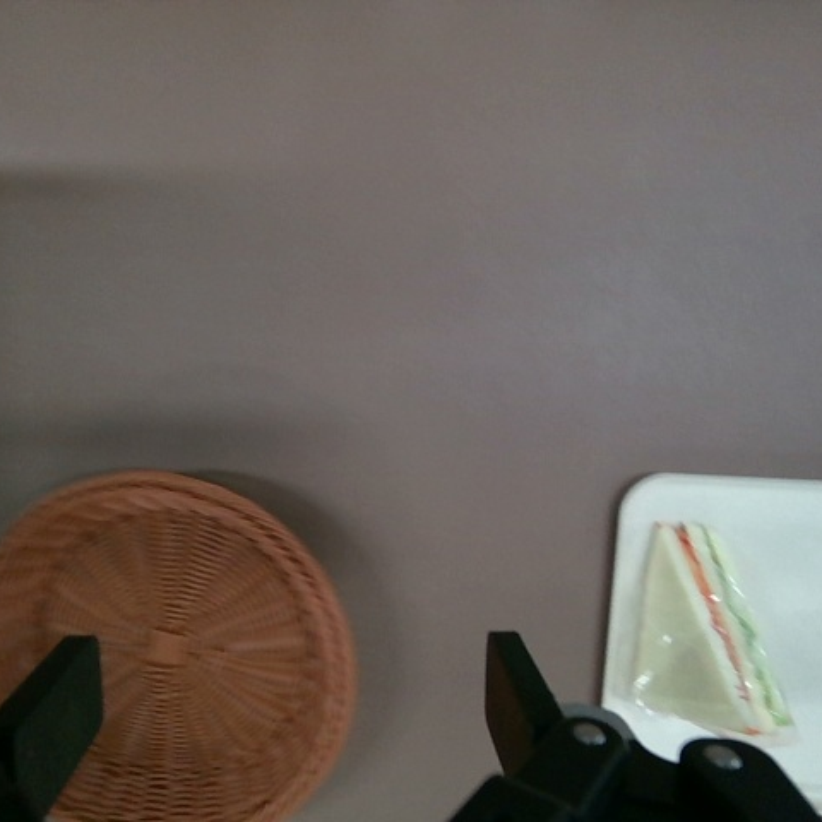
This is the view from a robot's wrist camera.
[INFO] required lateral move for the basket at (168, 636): Left.
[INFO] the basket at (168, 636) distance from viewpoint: 51.8 centimeters.
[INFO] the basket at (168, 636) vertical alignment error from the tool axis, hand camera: 17.4 centimeters down.
